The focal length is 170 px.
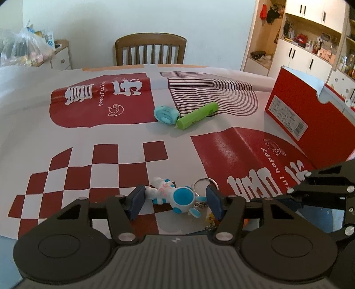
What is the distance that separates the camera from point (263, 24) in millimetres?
2036

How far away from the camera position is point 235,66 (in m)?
1.189

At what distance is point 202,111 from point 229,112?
63mm

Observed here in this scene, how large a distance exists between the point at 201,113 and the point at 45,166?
24.1 centimetres

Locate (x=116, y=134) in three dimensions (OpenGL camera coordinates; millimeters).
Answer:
(-83, 18, -222)

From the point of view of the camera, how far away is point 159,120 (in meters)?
0.248

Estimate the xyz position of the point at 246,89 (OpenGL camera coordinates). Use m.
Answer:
(0.180, 0.149, -0.377)

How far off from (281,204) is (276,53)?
2.745 metres

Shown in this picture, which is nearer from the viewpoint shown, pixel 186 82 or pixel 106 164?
pixel 106 164

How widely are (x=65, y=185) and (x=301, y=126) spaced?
38.0 cm

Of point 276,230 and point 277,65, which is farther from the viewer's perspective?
point 277,65

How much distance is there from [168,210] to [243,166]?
0.373 feet

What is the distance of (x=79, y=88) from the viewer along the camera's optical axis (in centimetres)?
28.5

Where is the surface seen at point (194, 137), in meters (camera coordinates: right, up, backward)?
(0.028, 0.015, -0.236)

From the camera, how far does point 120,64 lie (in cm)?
89.4

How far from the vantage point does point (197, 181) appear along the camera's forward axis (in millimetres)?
185

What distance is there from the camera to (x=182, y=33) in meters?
0.919

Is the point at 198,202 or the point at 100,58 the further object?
the point at 100,58

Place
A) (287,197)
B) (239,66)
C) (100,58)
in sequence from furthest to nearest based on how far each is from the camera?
(239,66) > (100,58) > (287,197)

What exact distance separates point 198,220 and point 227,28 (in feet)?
4.183

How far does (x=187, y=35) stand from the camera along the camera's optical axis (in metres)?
0.936

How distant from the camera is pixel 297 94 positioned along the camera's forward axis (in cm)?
23.5

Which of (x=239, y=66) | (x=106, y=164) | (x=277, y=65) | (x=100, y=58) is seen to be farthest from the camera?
(x=277, y=65)
